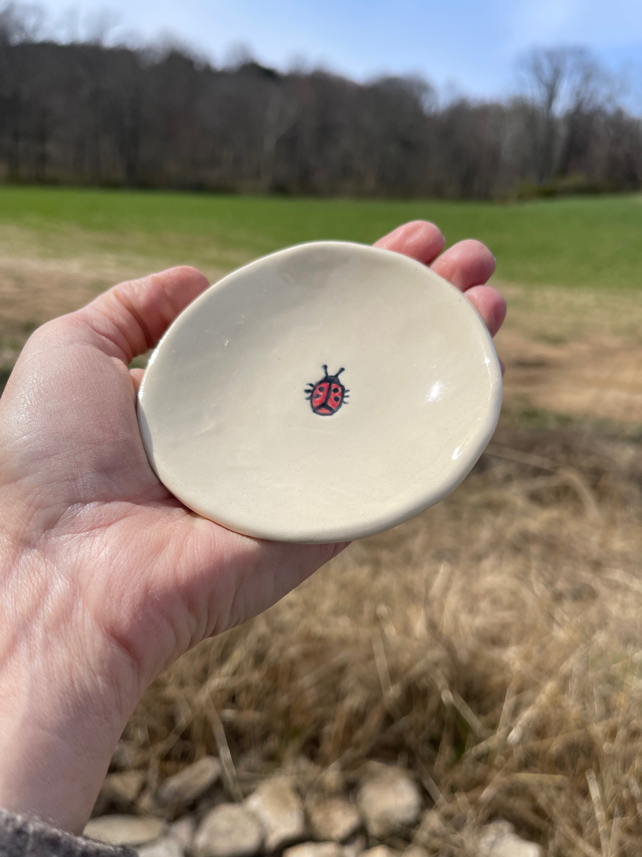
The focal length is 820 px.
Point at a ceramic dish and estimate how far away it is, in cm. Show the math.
Location: (320, 393)
Edges: (143, 432), (494, 357)
Apparent size = √((494 − 143)² + (432 − 357)²) = 359 px
Physical size ≈ 10.2 cm
Distance = focal length × physical size / apparent size = 820 × 10.2 / 359 = 23.3 cm
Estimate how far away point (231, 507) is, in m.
0.213
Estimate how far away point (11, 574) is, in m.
0.199
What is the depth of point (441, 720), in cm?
26.8
